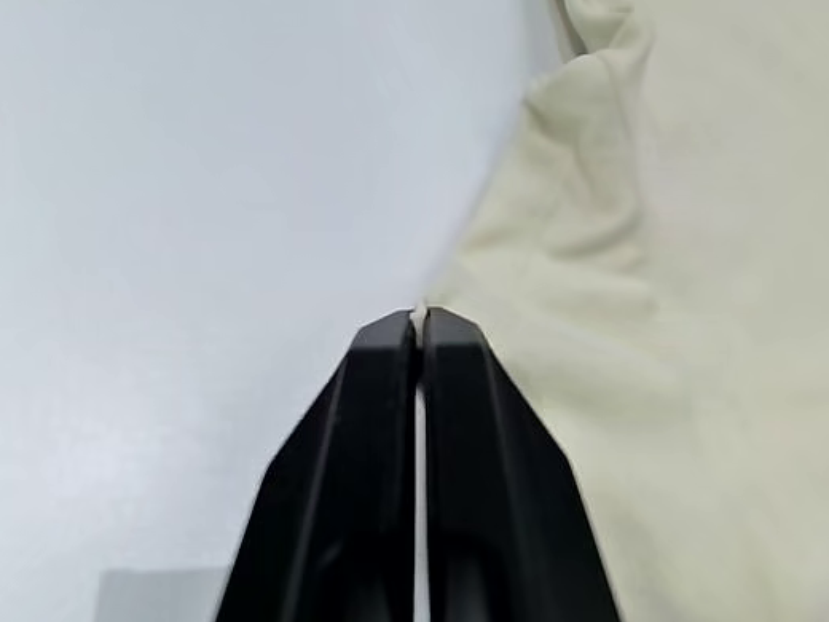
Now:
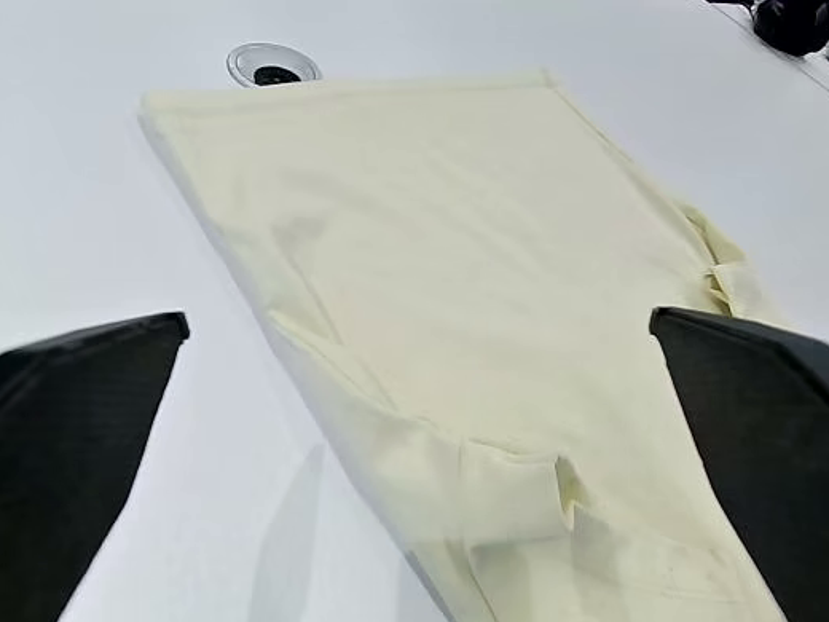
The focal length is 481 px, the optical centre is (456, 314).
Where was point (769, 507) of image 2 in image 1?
on the gripper
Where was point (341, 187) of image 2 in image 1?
out of view
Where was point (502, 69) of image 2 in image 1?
out of view
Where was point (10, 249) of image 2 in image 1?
out of view
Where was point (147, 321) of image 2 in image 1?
on the gripper
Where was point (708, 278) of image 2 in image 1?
out of view
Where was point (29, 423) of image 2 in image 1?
on the gripper
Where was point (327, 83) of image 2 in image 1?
out of view
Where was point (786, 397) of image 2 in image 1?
on the gripper
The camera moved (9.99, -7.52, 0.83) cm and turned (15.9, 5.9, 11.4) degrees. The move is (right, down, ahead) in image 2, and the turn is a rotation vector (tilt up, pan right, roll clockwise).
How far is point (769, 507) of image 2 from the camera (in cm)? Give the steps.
In image 1: it moves with the camera, so can't triangulate
Depth ≈ 6.6 cm
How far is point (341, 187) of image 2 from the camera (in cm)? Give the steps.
In image 1: out of view, so can't triangulate
Depth ≈ 27.9 cm
